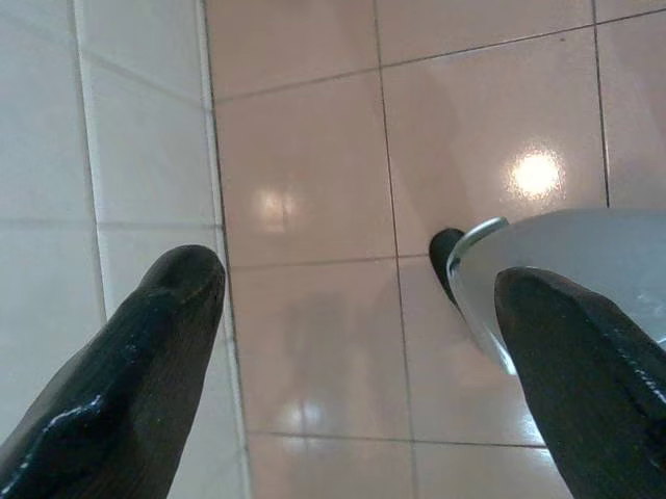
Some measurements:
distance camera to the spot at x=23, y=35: 395 mm
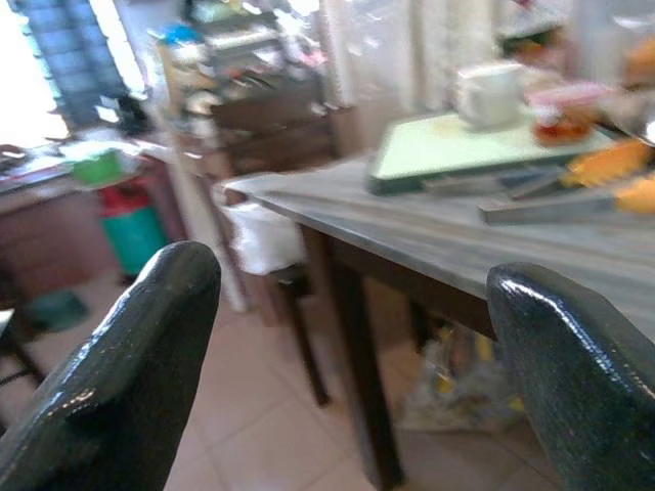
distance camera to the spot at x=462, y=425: 1011 mm
